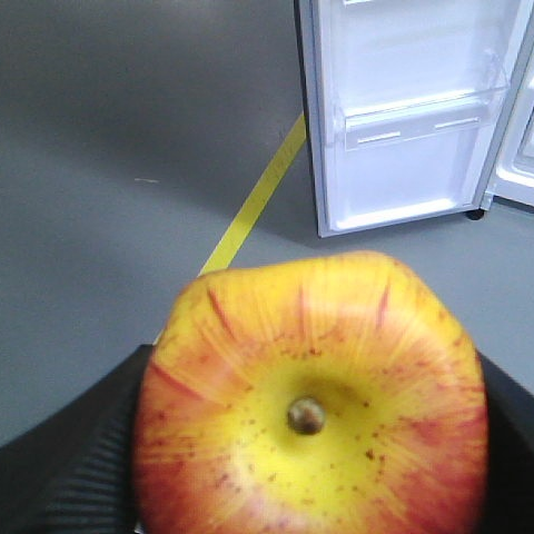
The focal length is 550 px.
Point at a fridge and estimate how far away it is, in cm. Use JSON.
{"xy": [447, 106], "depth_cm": 95.2}
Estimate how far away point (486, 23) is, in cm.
85.8
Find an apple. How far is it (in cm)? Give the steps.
Location: (314, 395)
Edge pixels: (141, 392), (484, 392)
Size in the image = 484 - 141 = 343 px
True size: about 6.0 cm
Depth = focal length * true size / size in the image = 550 * 6.0 / 343 = 9.6 cm
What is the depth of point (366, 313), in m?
0.10
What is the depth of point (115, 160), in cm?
152.5
